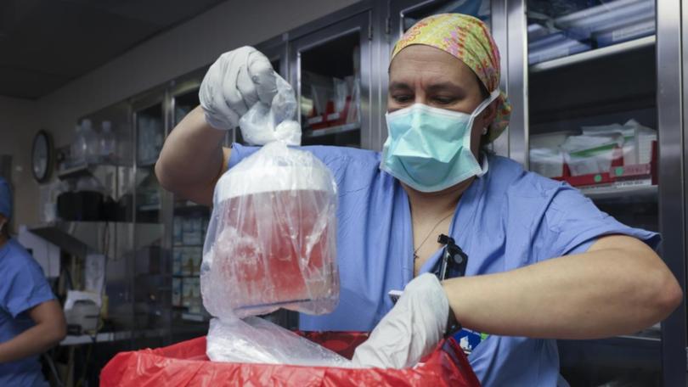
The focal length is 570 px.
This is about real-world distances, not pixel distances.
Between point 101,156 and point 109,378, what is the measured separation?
3.39 meters

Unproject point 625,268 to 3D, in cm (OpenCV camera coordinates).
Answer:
(34, 9, 70)

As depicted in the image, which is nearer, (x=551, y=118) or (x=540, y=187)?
(x=540, y=187)

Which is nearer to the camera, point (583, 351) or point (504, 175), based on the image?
point (504, 175)

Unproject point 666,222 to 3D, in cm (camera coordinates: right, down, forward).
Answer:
(81, 7, 145)

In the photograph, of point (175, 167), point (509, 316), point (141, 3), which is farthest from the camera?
point (141, 3)

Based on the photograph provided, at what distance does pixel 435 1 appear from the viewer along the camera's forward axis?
6.49 ft

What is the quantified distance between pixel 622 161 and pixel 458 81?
0.85 m

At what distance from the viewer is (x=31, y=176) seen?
5.19 metres

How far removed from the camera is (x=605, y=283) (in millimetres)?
685

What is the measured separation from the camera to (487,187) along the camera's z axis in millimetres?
1092

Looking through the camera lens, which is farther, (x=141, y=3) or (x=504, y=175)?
(x=141, y=3)

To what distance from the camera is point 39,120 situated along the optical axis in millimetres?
5277

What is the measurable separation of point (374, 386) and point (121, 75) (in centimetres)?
421

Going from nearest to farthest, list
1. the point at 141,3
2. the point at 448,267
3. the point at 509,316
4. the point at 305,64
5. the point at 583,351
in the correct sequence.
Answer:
the point at 509,316
the point at 448,267
the point at 583,351
the point at 305,64
the point at 141,3

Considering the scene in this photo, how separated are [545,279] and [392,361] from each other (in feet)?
0.70

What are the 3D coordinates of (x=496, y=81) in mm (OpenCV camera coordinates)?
(312, -229, 1174)

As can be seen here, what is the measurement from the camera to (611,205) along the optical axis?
1.81m

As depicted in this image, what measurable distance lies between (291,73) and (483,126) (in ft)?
4.87

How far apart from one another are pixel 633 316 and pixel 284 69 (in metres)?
2.12

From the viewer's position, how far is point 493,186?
42.7 inches

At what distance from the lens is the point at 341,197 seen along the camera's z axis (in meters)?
1.12

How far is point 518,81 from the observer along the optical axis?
175 centimetres
